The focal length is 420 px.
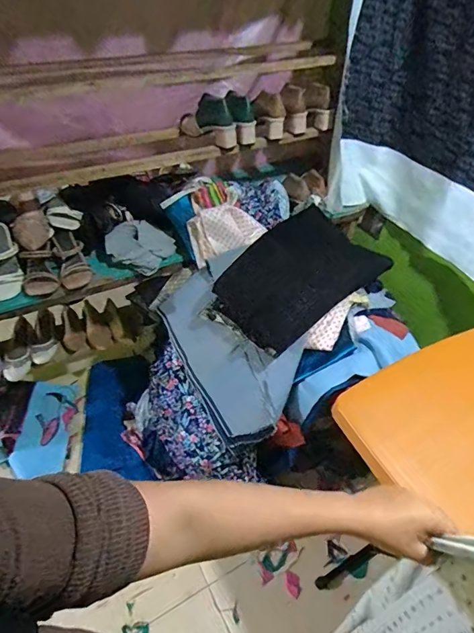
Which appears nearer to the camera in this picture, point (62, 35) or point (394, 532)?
point (394, 532)

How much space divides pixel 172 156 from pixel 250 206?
0.263 meters

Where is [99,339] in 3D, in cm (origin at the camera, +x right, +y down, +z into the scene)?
(-47.4, 8.0, 145.7)

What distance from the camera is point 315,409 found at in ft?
3.341

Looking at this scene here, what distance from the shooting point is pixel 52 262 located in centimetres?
116.1

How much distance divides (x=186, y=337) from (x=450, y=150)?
3.006ft

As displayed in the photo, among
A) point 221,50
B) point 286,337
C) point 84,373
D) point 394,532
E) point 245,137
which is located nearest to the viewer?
point 394,532

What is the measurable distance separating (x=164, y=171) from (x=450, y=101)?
818 mm

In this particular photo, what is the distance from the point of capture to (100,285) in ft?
3.857

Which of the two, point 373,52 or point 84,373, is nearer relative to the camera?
point 373,52

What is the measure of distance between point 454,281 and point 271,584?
3.697ft

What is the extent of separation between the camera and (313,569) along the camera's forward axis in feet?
3.921

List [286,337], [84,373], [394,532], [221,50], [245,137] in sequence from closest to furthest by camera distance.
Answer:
[394,532] < [286,337] < [245,137] < [221,50] < [84,373]

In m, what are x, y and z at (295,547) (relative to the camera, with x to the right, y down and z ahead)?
(0.174, 0.682, 1.247)

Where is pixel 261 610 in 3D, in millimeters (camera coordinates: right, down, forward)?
(66, 789, 1132)

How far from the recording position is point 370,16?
1116 millimetres

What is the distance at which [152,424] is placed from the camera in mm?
1345

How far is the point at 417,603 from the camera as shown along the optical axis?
0.477 meters

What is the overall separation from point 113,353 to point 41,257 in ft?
1.797

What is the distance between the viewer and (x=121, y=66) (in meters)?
1.167

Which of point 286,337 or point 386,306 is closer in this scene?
point 286,337

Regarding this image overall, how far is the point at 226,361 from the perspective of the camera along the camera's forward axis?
113.7cm

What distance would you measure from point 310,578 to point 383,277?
1002 mm
